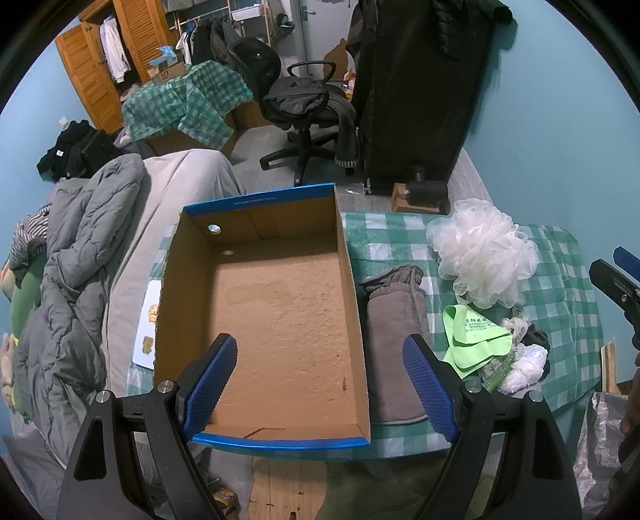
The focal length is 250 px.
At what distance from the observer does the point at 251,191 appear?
1420mm

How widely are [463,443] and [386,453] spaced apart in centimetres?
28.1

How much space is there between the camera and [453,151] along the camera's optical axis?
962mm

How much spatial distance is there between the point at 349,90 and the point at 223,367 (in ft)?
6.552

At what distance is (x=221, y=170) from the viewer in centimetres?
101.9

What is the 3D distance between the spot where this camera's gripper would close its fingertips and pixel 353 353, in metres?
0.171

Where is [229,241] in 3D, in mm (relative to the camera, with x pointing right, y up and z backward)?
(-152, 48, -397)

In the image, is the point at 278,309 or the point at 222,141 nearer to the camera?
the point at 278,309

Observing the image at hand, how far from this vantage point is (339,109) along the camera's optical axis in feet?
3.260

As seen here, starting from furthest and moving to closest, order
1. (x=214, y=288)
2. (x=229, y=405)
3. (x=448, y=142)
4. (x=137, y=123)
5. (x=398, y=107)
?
1. (x=137, y=123)
2. (x=448, y=142)
3. (x=398, y=107)
4. (x=214, y=288)
5. (x=229, y=405)

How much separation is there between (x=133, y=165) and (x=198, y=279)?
0.864m

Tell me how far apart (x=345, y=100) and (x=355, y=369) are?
4.159 feet

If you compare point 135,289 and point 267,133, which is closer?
point 135,289

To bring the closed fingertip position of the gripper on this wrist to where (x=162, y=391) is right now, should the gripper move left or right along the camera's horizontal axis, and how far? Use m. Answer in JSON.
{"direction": "left", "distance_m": 0.054}

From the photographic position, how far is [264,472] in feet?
2.458

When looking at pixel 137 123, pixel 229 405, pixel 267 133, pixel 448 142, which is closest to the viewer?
pixel 229 405

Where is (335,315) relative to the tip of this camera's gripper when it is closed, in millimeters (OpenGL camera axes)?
(24, -29, -209)

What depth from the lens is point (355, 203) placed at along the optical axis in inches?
51.76

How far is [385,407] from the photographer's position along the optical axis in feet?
0.851

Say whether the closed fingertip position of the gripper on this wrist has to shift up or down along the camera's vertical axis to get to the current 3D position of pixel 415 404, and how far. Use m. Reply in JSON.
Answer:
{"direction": "down", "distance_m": 0.132}

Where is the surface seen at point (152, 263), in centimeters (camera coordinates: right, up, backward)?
(-57.1, 2.2, -70.6)

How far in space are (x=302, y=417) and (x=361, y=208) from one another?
1174mm

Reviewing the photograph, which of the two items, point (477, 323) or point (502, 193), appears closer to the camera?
point (477, 323)

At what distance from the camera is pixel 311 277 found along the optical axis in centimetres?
36.8

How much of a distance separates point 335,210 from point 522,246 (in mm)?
265

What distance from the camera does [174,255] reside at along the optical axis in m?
0.291

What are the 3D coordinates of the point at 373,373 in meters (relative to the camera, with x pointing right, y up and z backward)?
(0.064, -0.122, -0.269)
